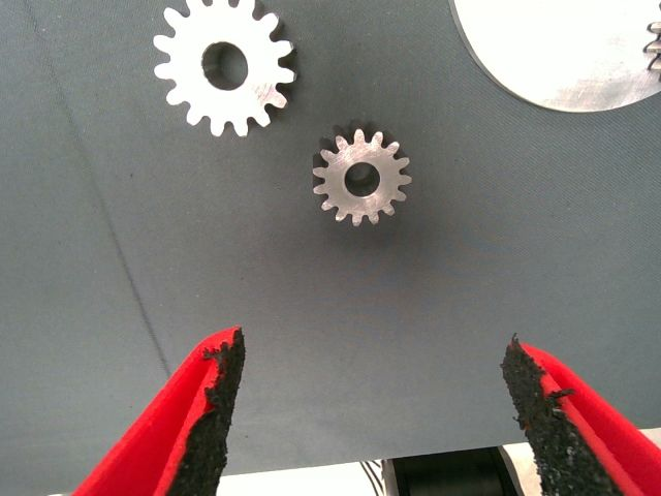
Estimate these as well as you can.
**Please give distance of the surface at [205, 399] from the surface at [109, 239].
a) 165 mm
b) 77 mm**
a

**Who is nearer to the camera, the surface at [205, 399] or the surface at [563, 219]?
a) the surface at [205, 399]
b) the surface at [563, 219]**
a

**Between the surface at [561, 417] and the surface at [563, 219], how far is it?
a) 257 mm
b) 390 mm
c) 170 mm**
c

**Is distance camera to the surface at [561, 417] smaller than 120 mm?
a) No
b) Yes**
b

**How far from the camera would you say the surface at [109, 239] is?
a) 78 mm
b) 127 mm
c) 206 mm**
c

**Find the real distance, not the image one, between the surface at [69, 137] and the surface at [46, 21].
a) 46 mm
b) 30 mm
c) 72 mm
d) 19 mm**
a

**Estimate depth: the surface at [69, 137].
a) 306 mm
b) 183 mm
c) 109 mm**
b

